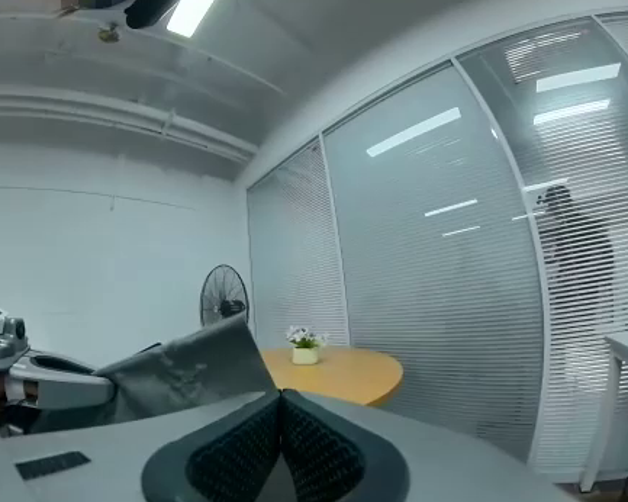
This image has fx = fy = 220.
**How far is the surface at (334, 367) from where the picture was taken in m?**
0.9

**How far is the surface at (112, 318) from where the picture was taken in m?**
1.3

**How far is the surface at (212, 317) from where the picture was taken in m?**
1.7

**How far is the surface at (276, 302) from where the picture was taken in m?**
1.9

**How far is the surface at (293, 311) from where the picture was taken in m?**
1.7

